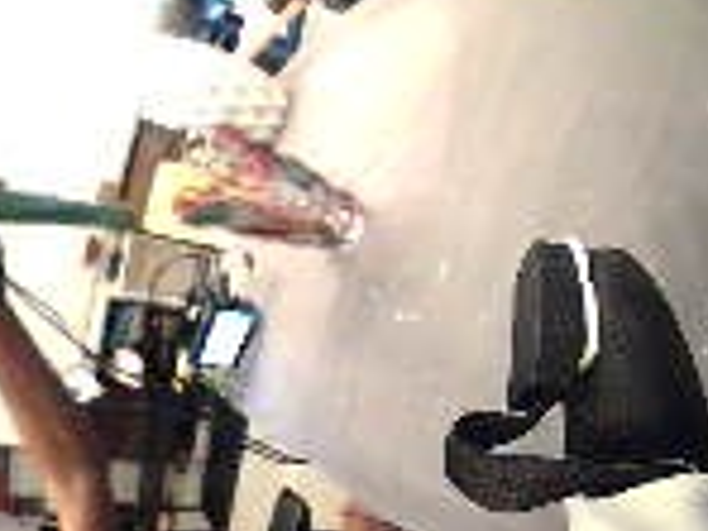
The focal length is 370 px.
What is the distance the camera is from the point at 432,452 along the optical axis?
344 mm

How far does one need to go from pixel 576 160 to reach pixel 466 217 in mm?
125

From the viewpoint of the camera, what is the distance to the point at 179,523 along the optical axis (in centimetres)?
281.8

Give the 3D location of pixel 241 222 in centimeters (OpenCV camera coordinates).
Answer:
(-12.5, -5.1, 40.3)

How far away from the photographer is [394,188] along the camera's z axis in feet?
1.604

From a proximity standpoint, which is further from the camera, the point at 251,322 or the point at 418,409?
the point at 251,322

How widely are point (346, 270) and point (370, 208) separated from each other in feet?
0.300

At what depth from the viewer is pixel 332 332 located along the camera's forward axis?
1.670 feet

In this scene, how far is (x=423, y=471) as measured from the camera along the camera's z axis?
1.129ft

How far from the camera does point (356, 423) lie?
43.0cm

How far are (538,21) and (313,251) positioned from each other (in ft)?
1.455

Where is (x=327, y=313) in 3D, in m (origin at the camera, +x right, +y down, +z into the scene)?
(-0.036, 0.068, 0.528)

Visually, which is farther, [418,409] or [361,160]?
[361,160]

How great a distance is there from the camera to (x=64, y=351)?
251.4 centimetres

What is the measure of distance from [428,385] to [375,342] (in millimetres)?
93

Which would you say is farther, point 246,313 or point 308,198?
point 246,313

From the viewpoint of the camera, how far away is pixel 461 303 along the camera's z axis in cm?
37.1

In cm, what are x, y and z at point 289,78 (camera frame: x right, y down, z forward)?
(-13.2, -43.7, 81.1)

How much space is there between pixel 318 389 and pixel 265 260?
0.313 metres

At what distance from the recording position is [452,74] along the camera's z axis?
0.452 metres

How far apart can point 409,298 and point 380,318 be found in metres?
0.047
